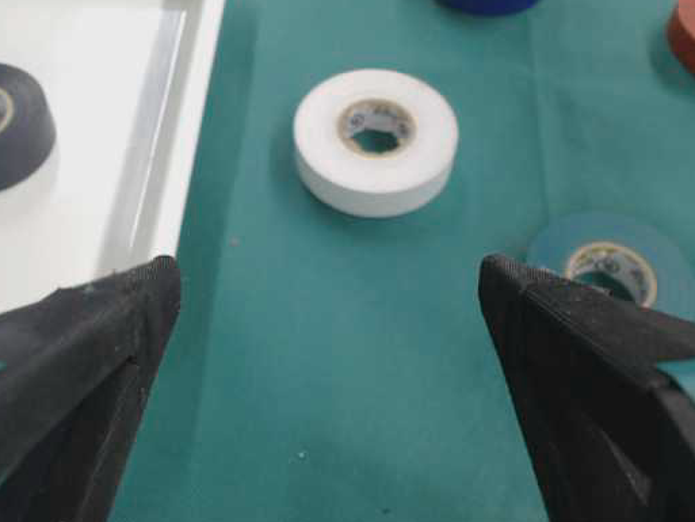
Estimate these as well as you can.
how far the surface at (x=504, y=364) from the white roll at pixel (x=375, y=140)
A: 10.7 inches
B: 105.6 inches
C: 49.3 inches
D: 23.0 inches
A
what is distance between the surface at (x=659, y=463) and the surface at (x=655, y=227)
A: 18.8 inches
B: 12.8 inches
B
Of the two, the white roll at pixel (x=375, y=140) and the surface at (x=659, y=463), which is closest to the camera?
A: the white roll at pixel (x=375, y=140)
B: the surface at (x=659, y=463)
B
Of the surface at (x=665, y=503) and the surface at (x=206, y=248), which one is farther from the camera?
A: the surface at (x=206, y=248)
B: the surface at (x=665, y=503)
A
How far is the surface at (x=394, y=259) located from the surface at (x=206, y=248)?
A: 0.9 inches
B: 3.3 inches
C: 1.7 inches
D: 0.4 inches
B
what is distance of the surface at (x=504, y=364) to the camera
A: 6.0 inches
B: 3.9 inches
A
